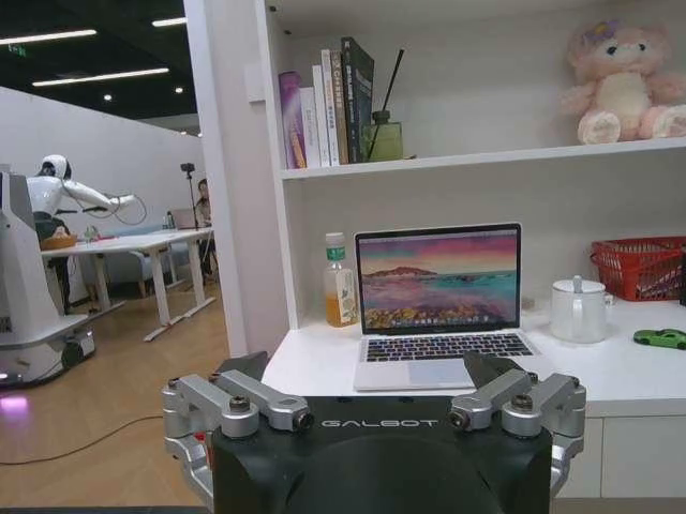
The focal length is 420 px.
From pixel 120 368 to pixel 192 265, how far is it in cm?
148.2

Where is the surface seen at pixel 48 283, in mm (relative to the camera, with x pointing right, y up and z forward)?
(-2363, -161, 3341)

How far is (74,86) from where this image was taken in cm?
540.6

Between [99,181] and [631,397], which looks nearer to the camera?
[631,397]

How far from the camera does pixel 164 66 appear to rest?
546.5 centimetres

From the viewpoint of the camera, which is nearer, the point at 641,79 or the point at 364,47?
the point at 641,79

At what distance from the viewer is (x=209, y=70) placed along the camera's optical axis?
1.073m

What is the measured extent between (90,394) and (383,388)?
2.400 m

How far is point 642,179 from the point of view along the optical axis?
1.033 m

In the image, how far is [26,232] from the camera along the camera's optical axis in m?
2.542

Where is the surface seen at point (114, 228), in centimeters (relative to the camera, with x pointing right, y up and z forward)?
(-235.3, 35.3, 428.3)

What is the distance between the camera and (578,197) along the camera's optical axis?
1.054 meters

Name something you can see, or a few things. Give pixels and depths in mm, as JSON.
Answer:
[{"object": "laptop", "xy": [440, 304], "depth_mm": 799}, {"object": "white teapot", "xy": [580, 311], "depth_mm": 723}, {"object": "bottle", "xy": [341, 280], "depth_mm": 906}]

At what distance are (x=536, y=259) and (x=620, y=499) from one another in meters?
0.622

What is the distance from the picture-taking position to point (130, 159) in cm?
488.2

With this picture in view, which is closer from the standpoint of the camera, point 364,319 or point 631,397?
point 631,397

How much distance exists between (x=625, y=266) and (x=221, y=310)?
3.473 metres

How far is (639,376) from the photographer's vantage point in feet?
1.983
